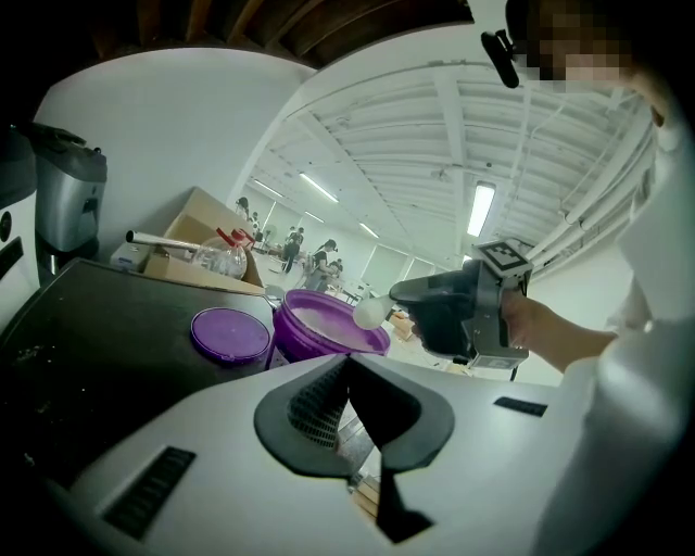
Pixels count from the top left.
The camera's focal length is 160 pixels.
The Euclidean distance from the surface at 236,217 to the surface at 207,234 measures 0.29 m.
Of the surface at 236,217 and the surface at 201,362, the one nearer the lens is the surface at 201,362.
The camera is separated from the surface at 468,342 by 0.14 m.
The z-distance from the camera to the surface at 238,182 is 1.10 m.
